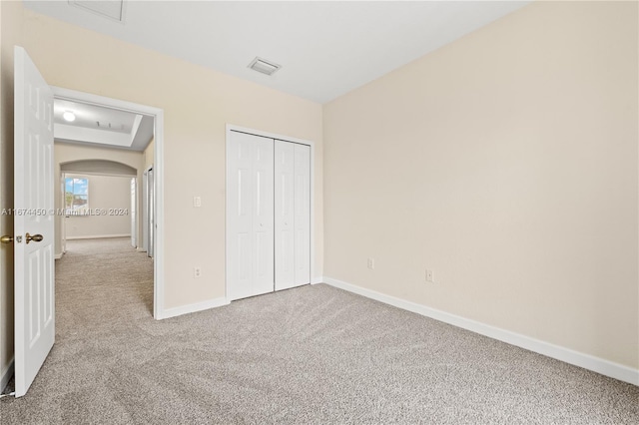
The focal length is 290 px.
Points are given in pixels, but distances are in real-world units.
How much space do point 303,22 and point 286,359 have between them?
8.78 feet

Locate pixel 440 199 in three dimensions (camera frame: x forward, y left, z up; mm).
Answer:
(2811, -1183, 131)

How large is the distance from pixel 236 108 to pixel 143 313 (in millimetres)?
2453

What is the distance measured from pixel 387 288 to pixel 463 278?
92 cm

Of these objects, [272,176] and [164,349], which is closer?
[164,349]

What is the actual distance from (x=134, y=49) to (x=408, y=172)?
9.69ft

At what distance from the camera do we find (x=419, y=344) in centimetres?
232

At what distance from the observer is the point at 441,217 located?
2807 millimetres

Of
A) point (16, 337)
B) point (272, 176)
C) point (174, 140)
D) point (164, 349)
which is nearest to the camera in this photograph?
point (16, 337)

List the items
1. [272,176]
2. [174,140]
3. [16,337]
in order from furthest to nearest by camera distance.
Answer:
[272,176]
[174,140]
[16,337]

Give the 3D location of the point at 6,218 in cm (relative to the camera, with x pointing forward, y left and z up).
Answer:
(181, 197, -4)

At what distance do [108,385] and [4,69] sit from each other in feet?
6.75

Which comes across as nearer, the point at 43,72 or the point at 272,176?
the point at 43,72

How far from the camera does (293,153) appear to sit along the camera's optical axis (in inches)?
156

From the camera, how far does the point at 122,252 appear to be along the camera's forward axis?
22.7 ft

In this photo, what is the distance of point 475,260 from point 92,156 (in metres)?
8.01

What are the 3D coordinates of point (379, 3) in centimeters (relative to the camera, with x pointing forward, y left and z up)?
(220, -46, 159)

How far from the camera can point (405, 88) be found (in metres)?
3.13

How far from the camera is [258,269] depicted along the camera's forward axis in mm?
3629

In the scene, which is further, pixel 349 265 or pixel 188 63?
pixel 349 265

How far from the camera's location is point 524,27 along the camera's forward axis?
7.33 feet

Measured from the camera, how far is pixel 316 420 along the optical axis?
1.47 meters

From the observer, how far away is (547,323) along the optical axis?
216 centimetres
